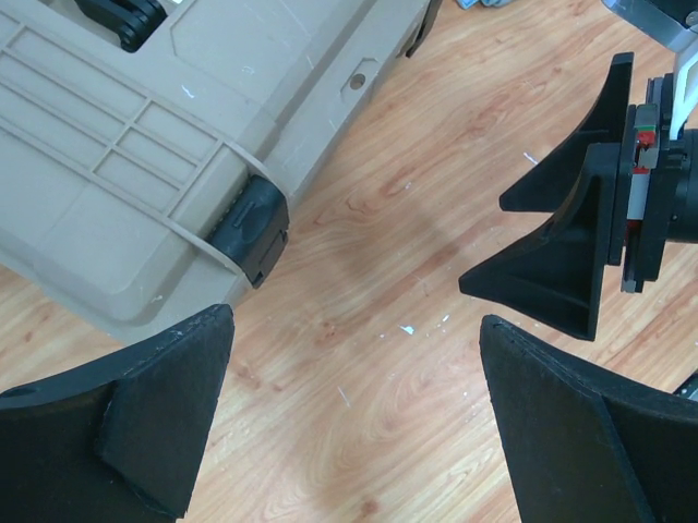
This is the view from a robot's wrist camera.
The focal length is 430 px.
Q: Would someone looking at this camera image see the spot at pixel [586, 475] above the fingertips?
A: No.
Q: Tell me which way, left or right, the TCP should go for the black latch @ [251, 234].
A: The lateral correction needed for the black latch @ [251, 234] is to the left.
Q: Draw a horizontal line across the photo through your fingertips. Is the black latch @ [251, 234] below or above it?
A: In the photo, the black latch @ [251, 234] is above the fingertips.
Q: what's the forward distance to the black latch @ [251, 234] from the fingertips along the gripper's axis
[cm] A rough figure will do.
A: Along the tool axis, the black latch @ [251, 234] sits beyond the tool tip by 9 centimeters.
